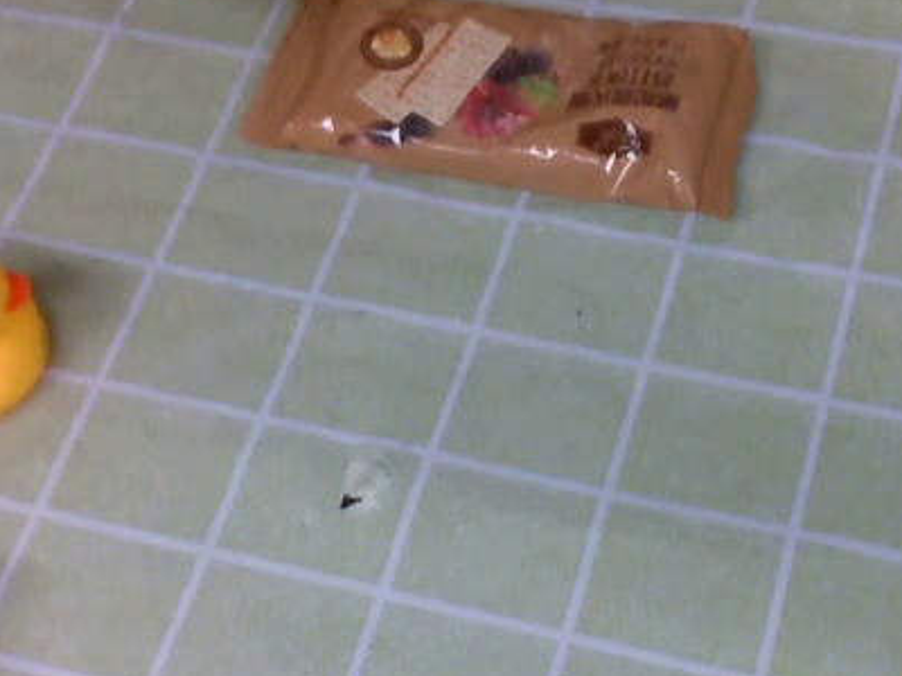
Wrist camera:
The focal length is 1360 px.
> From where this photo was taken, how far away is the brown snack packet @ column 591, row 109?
0.380 metres.
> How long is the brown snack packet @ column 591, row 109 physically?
0.141 metres.
